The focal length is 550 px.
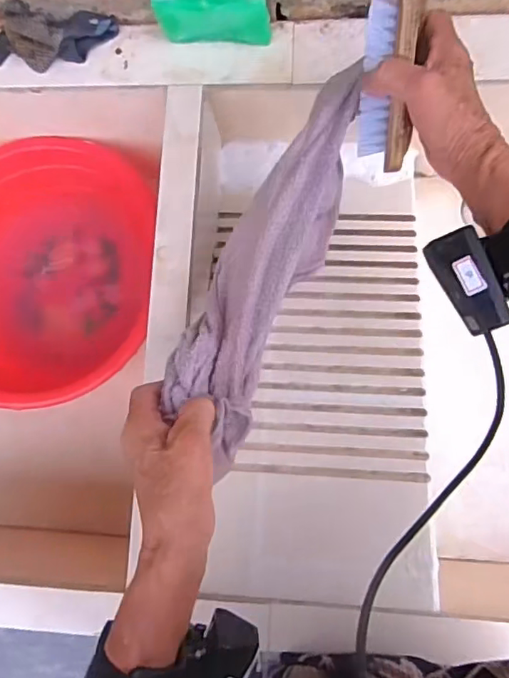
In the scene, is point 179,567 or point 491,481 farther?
point 491,481

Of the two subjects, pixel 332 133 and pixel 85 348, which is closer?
pixel 332 133

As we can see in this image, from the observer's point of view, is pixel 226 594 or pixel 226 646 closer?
pixel 226 646

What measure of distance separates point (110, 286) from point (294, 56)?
1.119ft

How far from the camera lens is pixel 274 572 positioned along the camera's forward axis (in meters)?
0.466

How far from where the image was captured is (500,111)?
21.89 inches

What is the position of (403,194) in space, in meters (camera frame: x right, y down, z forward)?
(0.169, -0.164, 0.616)

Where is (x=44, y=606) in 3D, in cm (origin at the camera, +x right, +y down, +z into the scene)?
(-18.0, 22.9, 47.0)

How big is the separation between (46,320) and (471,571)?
21.93 inches

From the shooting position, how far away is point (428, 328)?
0.546 meters

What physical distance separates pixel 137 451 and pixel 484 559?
44.6cm

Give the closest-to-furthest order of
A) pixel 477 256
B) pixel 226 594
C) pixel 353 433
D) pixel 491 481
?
pixel 477 256
pixel 226 594
pixel 353 433
pixel 491 481

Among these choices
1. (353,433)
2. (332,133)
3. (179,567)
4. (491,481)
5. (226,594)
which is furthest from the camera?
(491,481)

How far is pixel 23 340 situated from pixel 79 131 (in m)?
0.254

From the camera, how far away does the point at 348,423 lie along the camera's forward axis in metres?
0.511

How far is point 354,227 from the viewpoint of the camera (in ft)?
1.978

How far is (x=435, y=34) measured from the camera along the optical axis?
388mm

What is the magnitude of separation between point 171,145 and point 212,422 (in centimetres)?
30.1

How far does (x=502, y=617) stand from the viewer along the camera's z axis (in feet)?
1.456

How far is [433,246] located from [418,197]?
26.8 centimetres

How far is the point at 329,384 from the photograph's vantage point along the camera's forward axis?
1.749ft

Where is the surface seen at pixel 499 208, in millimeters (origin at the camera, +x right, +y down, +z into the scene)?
(162, -86, 360)

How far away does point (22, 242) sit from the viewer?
672mm
